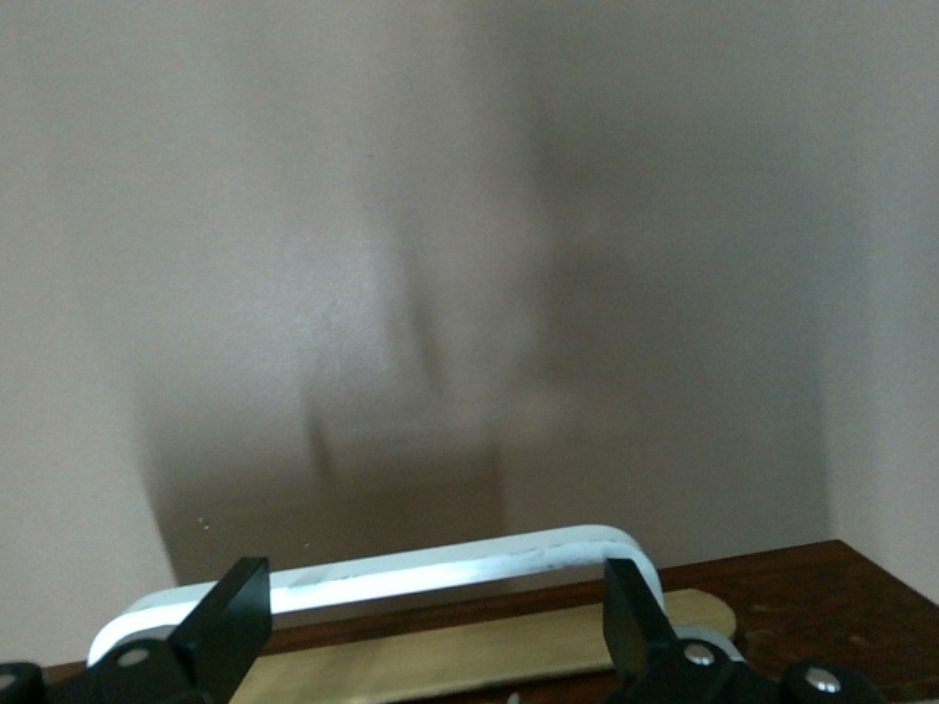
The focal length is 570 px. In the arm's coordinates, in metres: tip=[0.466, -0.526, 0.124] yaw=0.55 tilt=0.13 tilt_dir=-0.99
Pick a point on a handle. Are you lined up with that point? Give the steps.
Handle: at (442, 569)
Where the gripper would land: (438, 573)
Error right in the image ≈ 0.002 m
Error up in the image ≈ 0.003 m
Image right, in the arm's axes = (cos(yaw), sin(yaw)) = (cos(0.55), sin(0.55)) = (0.853, 0.523)
Image up, in the arm's axes = (-sin(yaw), cos(yaw)) = (-0.523, 0.853)
Move = error right × image right + error up × image up = 0.002 × (0.853, 0.523) + 0.003 × (-0.523, 0.853) = (0.000, 0.004) m
Target = tip + move = (0.466, -0.526) + (0.000, 0.004) = (0.466, -0.522) m
Length of the move = √(0.000² + 0.004²) = 0.004 m
Lined up (within 0.02 m)? 0.004 < 0.02, so yes
